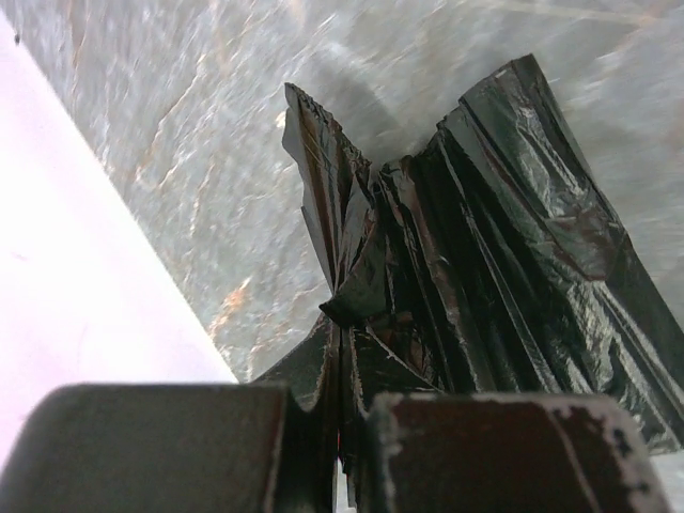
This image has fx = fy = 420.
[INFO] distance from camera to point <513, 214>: 6 in
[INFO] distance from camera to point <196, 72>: 8 in
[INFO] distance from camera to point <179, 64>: 9 in
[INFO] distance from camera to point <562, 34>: 5 in
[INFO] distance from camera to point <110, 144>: 11 in
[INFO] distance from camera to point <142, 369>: 12 in
